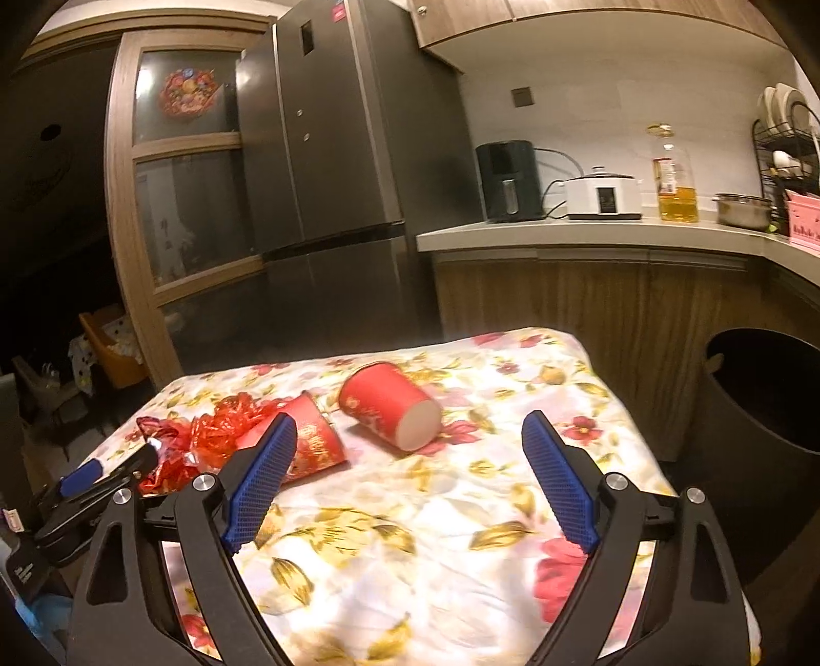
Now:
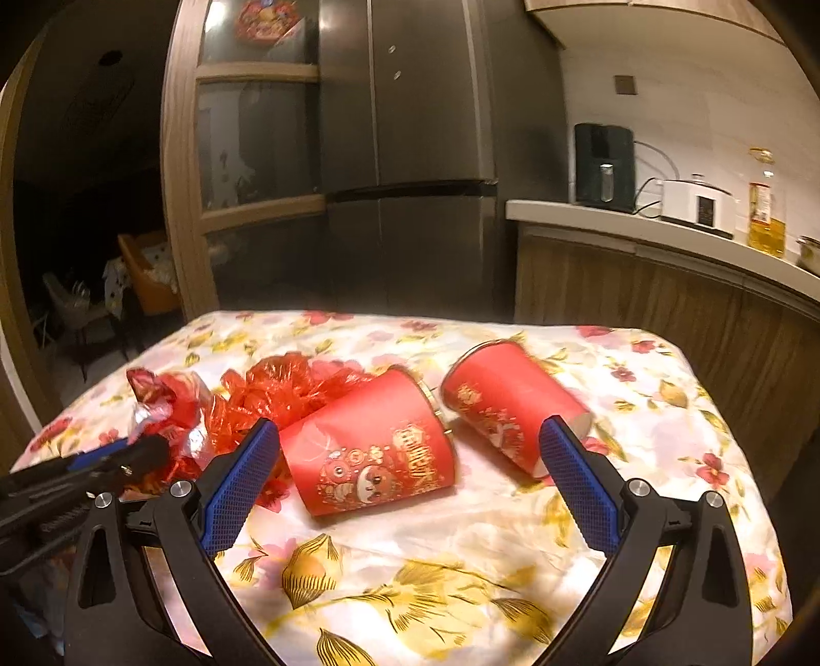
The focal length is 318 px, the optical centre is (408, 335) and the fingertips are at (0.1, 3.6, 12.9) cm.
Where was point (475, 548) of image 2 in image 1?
[363, 497]
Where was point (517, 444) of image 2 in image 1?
[382, 427]
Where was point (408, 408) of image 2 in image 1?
[307, 414]
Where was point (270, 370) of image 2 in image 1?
[228, 403]
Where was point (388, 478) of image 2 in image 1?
[299, 457]
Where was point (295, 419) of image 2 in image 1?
[246, 430]
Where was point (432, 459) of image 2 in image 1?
[325, 443]
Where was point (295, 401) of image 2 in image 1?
[245, 421]
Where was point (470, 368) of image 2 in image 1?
[353, 384]
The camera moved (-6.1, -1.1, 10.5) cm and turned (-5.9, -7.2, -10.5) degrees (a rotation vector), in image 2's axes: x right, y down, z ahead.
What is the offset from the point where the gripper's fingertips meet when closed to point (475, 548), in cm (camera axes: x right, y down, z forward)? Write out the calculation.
Same point in image 1: (363, 497)
Lens distortion: too large to triangulate
Depth ~ 13.1 cm
Right of the camera ~ 3.4 cm
Down from the camera ~ 10.8 cm
Offset = (right, down, depth) - fingertips = (3.4, 10.8, 13.1) - (0.1, 3.6, 12.9) = (3.3, 7.2, 0.2) cm
Between the fingers? no
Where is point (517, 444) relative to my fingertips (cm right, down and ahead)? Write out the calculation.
Same point in image 1: (382, 427)
Lens distortion: too large to triangulate
Depth ~ 16.1 cm
Right of the camera ~ 6.0 cm
Down from the camera ~ 6.1 cm
Offset = (right, down, depth) - fingertips = (6.0, 6.1, 16.1) - (0.1, 3.6, 12.9) = (5.9, 2.5, 3.2) cm
Between the fingers? no
